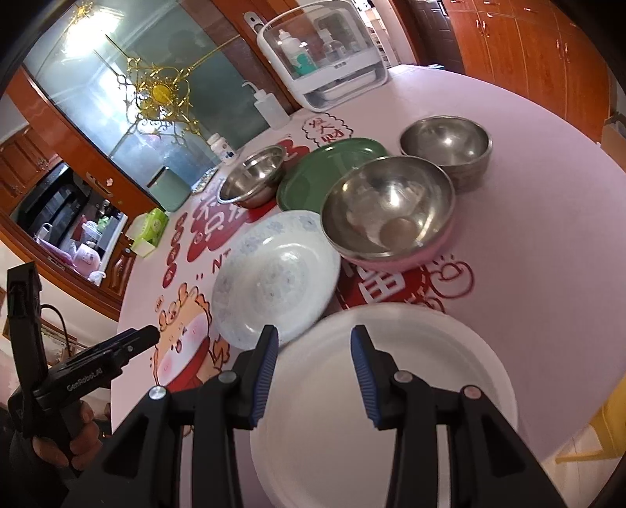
Question: What's the camera's distance to the surface at (418, 190) (m)? Digits only.
Answer: 0.194

Question: Which is closer: the surface at (110, 312), the surface at (315, 224)?
Answer: surface at (315, 224)

Question: Give the depth of the surface at (337, 345) relative to the camera. Give it in m. Digits only.
Answer: 0.205

Question: How far does the surface at (368, 131) lie from the point of view of this shot (m)? Digits only.
Answer: 0.379

